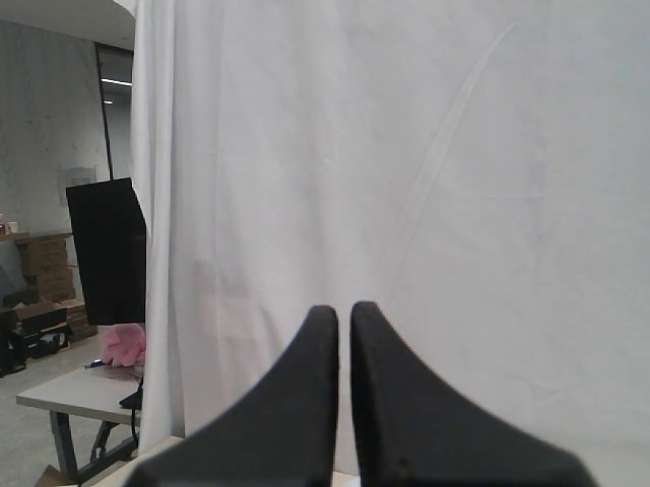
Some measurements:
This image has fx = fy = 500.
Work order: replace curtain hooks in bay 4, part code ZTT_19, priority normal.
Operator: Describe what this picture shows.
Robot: A white curtain fills most of the view behind two dark gripper fingers, with a table holding a pink item and a black panel, and stacked boxes, visible in a room on the left.
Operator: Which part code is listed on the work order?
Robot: ZTT_19
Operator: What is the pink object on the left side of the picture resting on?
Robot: A table
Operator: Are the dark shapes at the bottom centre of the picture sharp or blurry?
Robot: Blurry
Operator: Let me know the depth of the white curtain near x=407, y=151. Give it in inches. A rough figure will do.
Robot: 29 inches
